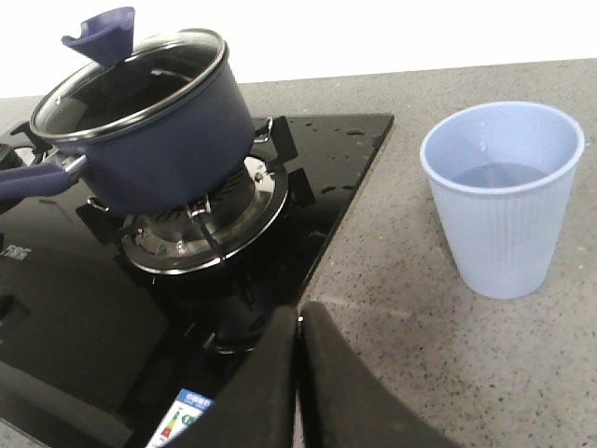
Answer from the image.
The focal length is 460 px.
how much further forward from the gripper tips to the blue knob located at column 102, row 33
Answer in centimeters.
27.1 centimetres
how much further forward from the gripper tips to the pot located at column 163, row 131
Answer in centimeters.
24.0 centimetres
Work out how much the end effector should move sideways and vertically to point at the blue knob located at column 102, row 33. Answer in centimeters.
left: 14.5 centimetres, then up: 7.7 centimetres
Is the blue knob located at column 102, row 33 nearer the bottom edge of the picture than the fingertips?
no
